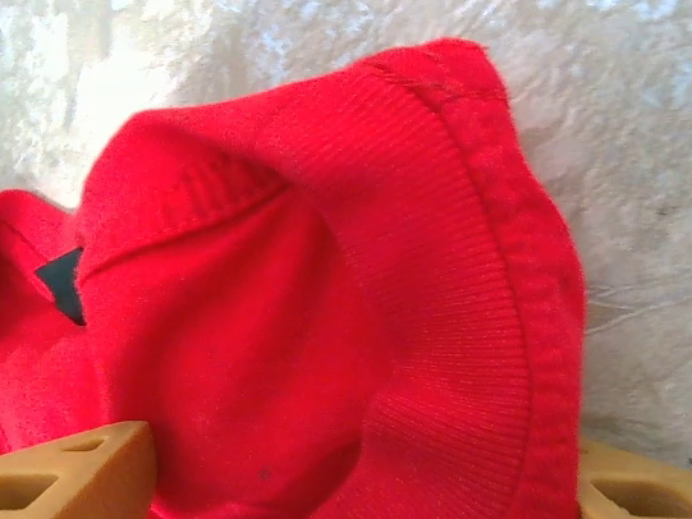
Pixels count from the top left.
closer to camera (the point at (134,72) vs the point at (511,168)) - the point at (511,168)
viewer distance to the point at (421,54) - 7 cm
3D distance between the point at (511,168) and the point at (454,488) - 4 cm
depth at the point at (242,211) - 8 cm
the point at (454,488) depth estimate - 7 cm
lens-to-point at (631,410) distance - 8 cm
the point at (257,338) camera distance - 9 cm
